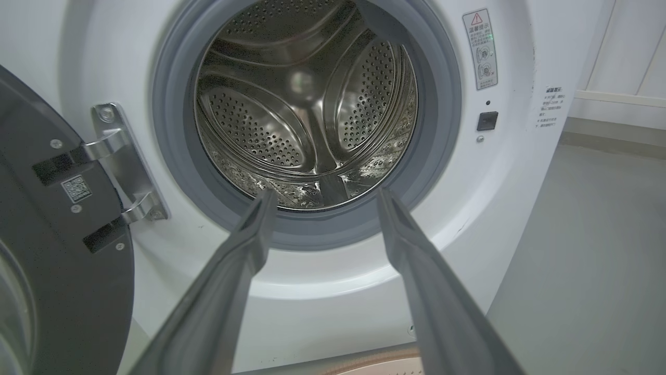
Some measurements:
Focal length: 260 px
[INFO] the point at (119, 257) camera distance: 25 cm
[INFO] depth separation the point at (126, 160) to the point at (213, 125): 38 cm
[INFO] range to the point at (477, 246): 38 cm
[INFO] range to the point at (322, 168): 74 cm
